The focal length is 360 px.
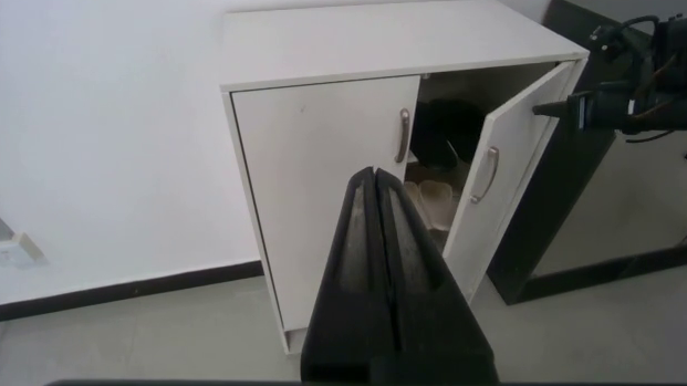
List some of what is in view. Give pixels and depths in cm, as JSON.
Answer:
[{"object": "cabinet", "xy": [378, 48], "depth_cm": 54.6}]

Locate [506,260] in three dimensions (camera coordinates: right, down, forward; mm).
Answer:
(503, 209, 1118)

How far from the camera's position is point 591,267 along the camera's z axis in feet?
3.667

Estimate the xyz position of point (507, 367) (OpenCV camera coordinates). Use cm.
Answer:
(47.4, 50.7, 104.0)

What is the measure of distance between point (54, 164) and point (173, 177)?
0.789 feet

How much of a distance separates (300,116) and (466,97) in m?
0.527

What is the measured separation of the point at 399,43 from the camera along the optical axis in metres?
0.560

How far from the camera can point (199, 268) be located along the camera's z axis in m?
1.133

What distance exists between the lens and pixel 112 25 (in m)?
0.655

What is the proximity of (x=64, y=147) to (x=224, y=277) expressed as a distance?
57.8 cm

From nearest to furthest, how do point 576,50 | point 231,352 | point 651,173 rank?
1. point 576,50
2. point 651,173
3. point 231,352

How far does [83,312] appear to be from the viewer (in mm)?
1104

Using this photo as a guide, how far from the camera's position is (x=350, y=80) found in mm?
488

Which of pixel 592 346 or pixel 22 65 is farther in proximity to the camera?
pixel 592 346

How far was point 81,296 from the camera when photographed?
1.086 m

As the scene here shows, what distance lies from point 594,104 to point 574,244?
0.686 m

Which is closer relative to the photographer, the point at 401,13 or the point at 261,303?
the point at 401,13

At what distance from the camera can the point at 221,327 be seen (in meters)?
1.088
